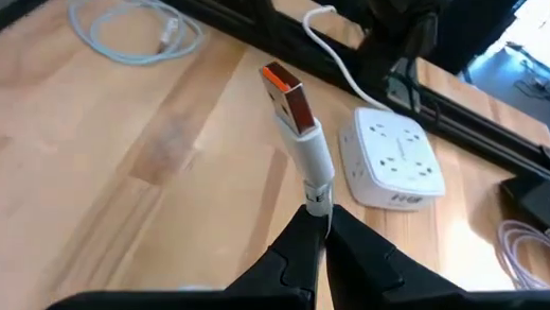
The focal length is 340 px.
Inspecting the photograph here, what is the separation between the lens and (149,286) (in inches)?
9.83

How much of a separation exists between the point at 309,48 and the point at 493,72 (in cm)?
302.0

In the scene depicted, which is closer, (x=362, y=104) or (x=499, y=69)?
(x=362, y=104)

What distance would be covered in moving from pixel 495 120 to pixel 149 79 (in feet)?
1.757

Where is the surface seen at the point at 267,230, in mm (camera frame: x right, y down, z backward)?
(-6, 67, -305)

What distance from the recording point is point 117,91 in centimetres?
33.7

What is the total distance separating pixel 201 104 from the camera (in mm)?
363

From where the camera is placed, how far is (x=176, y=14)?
42.6cm

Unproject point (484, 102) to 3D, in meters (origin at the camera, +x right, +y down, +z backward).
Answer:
(0.368, -0.092, -0.581)

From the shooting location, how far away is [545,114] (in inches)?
106.72

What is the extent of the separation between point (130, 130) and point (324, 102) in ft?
0.752

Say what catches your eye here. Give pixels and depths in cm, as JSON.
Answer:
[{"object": "USB plug", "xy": [299, 122], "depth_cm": 8.6}, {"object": "white power strip", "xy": [394, 161], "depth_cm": 35.1}]

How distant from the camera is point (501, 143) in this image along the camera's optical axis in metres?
0.503

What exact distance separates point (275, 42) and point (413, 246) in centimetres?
29.3

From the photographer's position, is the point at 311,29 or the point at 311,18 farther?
the point at 311,18

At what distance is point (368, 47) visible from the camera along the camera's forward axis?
430 mm

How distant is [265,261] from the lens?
0.224 feet

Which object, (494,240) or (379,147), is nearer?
(379,147)
